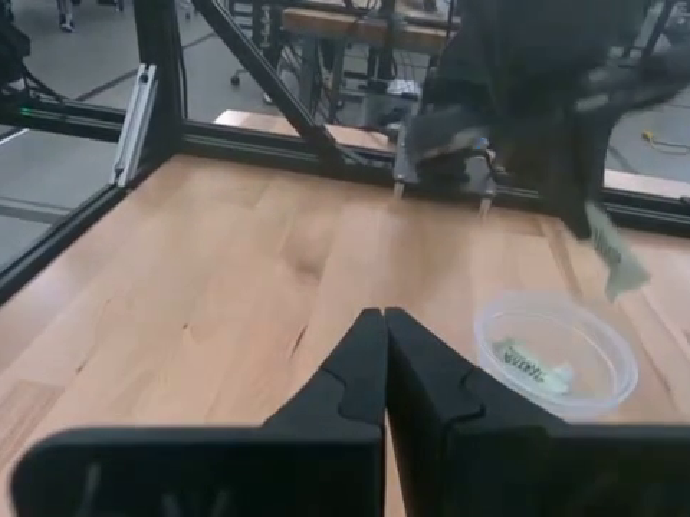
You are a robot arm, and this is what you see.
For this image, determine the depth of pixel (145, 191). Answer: approximately 20.4 inches
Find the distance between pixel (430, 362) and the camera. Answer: approximately 3.0 inches
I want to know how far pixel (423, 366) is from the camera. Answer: approximately 3.0 inches
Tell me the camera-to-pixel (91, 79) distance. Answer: approximately 117.1 inches
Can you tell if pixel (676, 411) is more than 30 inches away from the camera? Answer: no
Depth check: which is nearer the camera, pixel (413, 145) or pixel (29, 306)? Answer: pixel (413, 145)
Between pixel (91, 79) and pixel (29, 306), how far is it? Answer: approximately 125.9 inches
